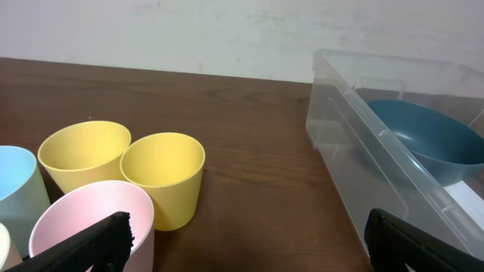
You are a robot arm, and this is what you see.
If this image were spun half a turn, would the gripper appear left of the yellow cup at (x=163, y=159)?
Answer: Yes.
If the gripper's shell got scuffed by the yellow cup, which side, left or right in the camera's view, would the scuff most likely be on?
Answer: Left.
